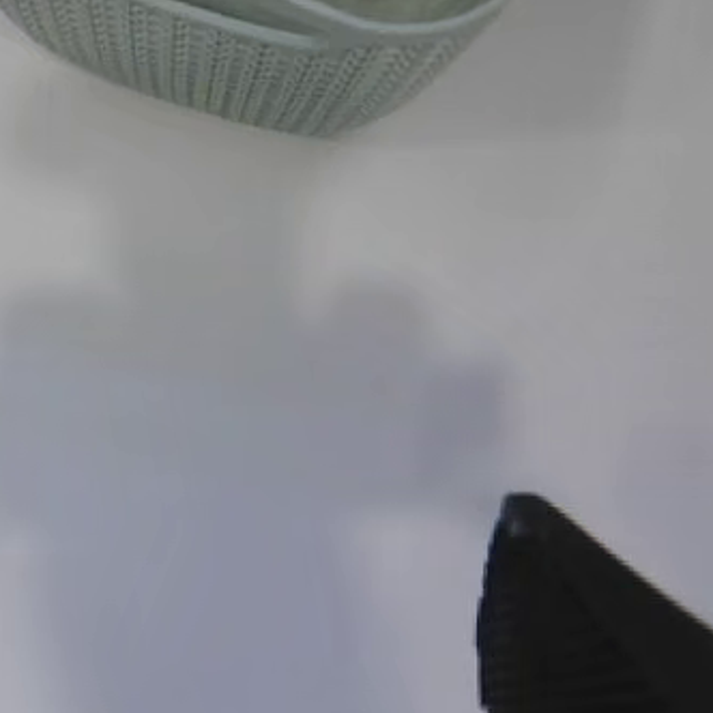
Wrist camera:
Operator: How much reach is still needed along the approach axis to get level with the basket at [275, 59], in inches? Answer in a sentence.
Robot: The fingertips would draw even with the basket at [275, 59] after a forward move of 5.9 inches.
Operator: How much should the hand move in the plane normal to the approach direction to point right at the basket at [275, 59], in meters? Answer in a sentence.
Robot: In the gripper's frame, pointing the fingers straight at the basket at [275, 59] calls for a shift of 0.017 meters right and 0.024 meters up.
